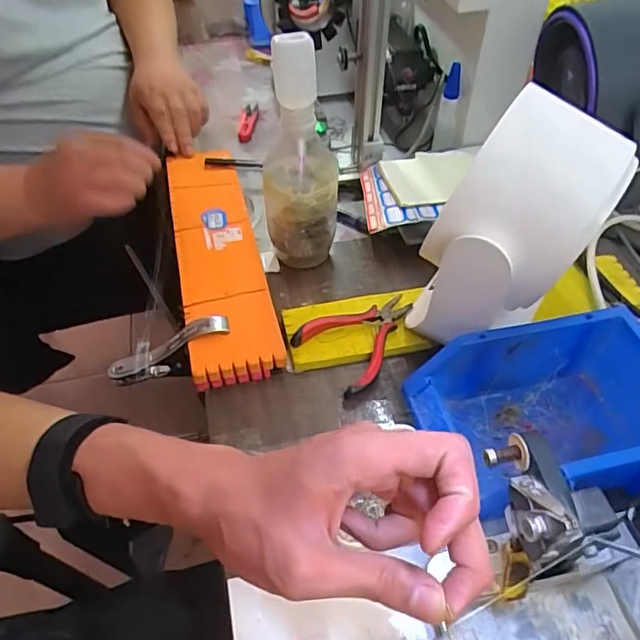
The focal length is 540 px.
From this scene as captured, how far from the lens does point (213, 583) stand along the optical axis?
482 millimetres

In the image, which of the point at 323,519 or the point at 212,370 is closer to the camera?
the point at 323,519

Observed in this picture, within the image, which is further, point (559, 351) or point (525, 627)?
point (559, 351)

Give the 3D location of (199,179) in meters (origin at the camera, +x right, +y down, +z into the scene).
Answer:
(-0.153, -0.178, 0.686)

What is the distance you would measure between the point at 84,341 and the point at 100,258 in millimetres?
195

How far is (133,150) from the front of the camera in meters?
0.521

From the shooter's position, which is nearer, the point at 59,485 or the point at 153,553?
the point at 59,485

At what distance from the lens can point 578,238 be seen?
35.5cm

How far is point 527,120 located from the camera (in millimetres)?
352

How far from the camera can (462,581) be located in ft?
0.703

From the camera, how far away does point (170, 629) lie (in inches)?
17.52

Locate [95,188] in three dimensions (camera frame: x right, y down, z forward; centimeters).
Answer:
(-21.0, -12.3, 50.8)

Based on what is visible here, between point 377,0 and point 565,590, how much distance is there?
477 millimetres

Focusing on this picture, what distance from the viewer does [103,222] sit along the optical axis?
0.729 meters

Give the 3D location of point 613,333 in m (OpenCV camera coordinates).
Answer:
(0.233, 0.011, 0.426)

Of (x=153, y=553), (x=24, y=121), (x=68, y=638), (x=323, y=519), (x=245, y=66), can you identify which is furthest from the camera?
(x=245, y=66)

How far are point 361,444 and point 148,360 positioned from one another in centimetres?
33.7

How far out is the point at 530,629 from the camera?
1.063ft

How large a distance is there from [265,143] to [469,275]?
1.661ft

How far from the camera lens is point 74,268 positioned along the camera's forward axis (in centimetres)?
85.1

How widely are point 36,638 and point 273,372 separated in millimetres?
279

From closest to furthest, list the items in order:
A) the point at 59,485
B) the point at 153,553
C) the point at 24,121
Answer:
the point at 59,485 → the point at 153,553 → the point at 24,121

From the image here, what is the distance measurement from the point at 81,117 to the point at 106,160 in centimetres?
33.5
